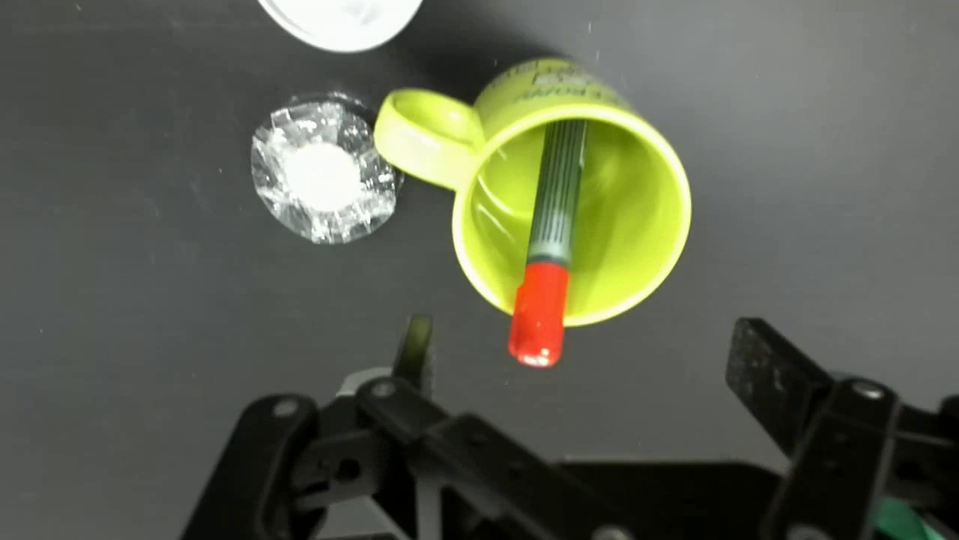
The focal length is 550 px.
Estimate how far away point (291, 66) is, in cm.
26.2
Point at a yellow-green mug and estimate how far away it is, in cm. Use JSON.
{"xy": [467, 147], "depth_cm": 20.0}
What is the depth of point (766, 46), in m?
0.259
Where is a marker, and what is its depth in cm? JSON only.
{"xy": [537, 312], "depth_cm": 19.8}
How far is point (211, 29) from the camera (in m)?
0.252
